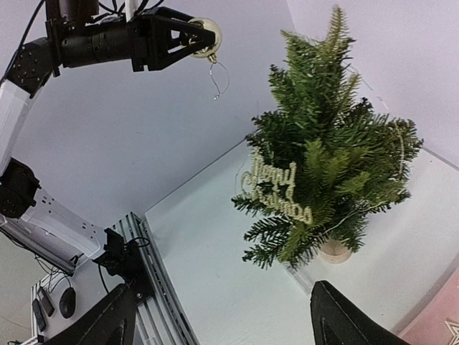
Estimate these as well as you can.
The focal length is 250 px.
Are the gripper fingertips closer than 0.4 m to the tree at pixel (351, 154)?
yes
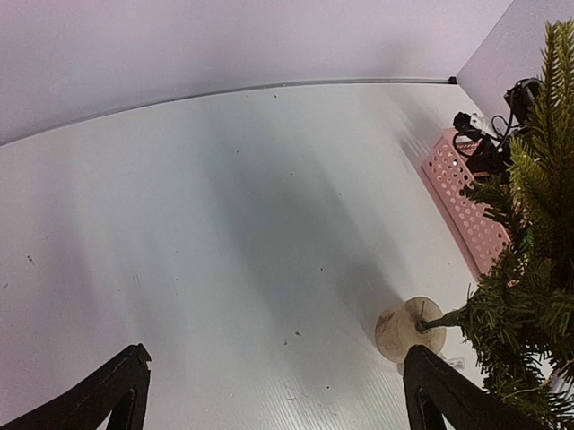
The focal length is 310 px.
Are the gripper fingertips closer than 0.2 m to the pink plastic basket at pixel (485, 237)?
no
